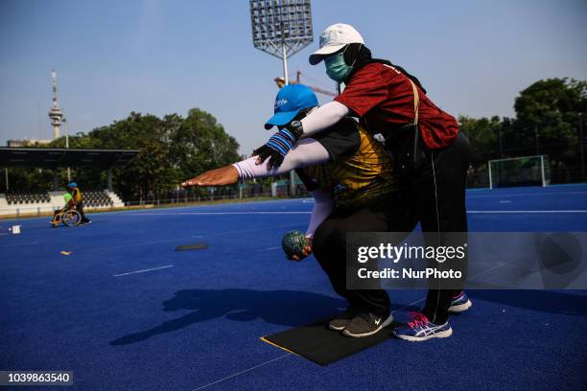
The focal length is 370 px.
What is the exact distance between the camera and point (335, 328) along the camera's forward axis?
112 inches

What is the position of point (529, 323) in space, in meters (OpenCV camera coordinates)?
(1.78, 0.97, 2.79)

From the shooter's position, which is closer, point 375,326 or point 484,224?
point 375,326

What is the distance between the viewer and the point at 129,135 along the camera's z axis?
2168 inches

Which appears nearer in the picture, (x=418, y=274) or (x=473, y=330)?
(x=473, y=330)

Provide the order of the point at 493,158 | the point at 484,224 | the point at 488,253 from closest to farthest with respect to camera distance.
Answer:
the point at 488,253 < the point at 484,224 < the point at 493,158

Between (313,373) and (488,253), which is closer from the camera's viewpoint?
(313,373)

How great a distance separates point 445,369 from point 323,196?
1.44m

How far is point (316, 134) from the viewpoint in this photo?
2.29m

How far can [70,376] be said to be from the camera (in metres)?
2.41

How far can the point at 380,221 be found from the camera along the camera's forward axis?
2.66m

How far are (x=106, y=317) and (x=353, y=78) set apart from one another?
3.23 metres

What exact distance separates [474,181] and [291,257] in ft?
153

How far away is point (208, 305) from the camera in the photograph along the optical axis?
12.6 feet

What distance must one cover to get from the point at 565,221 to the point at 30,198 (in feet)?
136

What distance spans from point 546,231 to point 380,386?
632cm

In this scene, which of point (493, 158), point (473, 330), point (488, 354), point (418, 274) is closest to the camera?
point (488, 354)

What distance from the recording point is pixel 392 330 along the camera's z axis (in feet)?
9.21

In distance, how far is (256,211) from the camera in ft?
69.2

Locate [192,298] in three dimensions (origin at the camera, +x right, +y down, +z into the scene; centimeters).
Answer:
(-114, 116, 415)

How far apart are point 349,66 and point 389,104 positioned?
0.38m

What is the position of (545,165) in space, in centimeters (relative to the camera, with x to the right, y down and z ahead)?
(2380, -286, 3494)

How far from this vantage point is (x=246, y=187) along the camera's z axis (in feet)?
185
